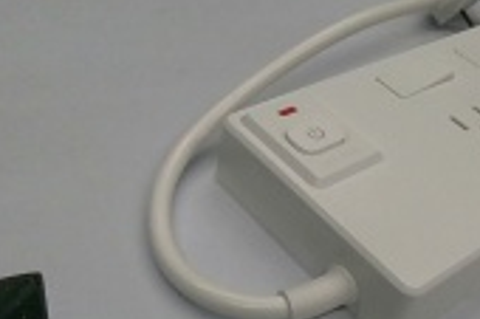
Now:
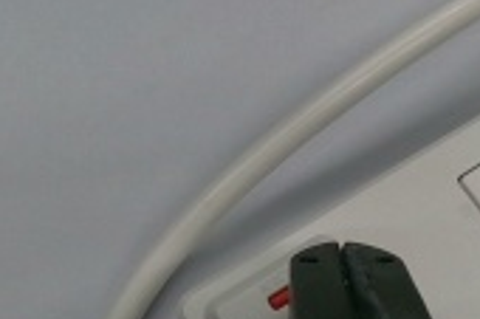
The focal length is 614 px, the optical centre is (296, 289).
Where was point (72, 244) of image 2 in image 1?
[138, 136]
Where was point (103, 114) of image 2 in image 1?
[155, 81]
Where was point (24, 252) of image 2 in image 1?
[107, 138]
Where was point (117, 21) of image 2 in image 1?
[161, 44]
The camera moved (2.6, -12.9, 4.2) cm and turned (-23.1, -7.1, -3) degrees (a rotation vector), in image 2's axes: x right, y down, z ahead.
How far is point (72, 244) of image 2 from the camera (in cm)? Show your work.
Same point in image 1: (138, 136)
Lens distortion: small
Corrected for the turn = (138, 136) rotated by (23.1, 7.1, 3) degrees = (210, -175)
Parallax in y = -175 − 244 = -419 px
Pixels from centre = -175 − 289 = -464 px
Depth = (focal length × move down − pixels from centre × move ahead) / parallax = (614 × (-12.9) − (-464) × 4.2) / (-419) = (-7920.6 − (-1948.8)) / (-419) = -5971.8 / (-419) = 14.3 cm
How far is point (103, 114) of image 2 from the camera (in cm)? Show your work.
Same point in image 1: (155, 81)
Lens distortion: small
Corrected for the turn = (155, 81) rotated by (23.1, 7.1, 3) degrees = (229, -258)
Parallax in y = -258 − 114 = -372 px
Pixels from centre = -258 − 289 = -547 px
Depth = (focal length × move down − pixels from centre × move ahead) / parallax = (614 × (-12.9) − (-547) × 4.2) / (-372) = (-7920.6 − (-2297.4)) / (-372) = -5623.2 / (-372) = 15.1 cm
